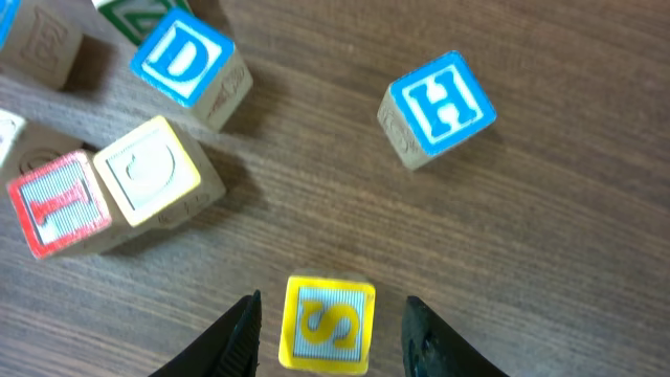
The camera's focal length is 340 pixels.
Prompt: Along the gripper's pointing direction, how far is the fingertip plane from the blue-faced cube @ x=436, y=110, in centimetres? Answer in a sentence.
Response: Looking down the gripper's axis, the fingertips are behind the blue-faced cube @ x=436, y=110 by 5.1 centimetres.

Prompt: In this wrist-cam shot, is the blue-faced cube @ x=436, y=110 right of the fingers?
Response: yep

